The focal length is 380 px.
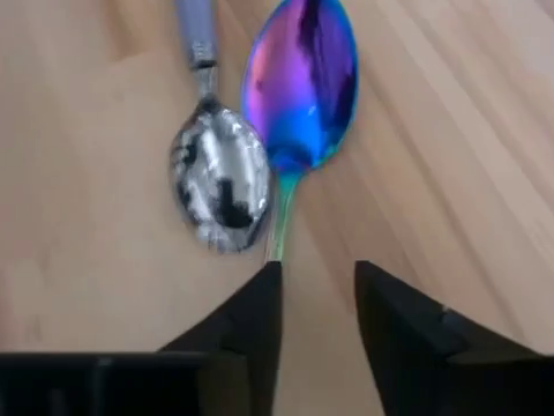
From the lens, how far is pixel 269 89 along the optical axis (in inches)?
5.37

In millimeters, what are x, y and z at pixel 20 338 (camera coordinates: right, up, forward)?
(-86, -44, 127)

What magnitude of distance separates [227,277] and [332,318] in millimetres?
39

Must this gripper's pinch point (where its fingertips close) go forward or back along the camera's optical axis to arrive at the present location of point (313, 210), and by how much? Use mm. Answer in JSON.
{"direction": "forward", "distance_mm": 31}

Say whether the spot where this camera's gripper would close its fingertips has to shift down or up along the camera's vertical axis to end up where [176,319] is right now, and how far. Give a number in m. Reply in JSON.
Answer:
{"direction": "down", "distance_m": 0.019}

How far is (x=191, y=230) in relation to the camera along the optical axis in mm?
136

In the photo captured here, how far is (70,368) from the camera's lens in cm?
3.5

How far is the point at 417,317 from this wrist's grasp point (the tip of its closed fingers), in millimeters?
40

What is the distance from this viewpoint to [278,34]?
5.44 inches

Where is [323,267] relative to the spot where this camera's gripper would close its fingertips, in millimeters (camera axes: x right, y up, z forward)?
(3, -2, 24)

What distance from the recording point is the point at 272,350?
80 millimetres

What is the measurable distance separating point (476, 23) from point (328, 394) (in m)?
0.166

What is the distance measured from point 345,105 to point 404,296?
0.262ft

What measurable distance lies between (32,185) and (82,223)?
0.084 ft

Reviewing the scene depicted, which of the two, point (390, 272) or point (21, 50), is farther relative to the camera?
point (21, 50)

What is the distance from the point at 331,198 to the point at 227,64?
0.237ft

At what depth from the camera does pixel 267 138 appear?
135 mm

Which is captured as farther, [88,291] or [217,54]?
[217,54]

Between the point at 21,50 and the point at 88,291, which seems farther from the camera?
the point at 21,50

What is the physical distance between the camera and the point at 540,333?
0.126 metres

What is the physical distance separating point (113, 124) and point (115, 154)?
0.013m

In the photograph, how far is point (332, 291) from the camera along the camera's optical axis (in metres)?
0.131

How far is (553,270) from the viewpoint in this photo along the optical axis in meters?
0.132

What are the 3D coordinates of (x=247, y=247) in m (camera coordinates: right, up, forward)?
(-0.010, -0.014, 0.134)

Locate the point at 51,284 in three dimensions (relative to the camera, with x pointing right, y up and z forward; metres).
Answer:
(-0.079, -0.027, 0.132)
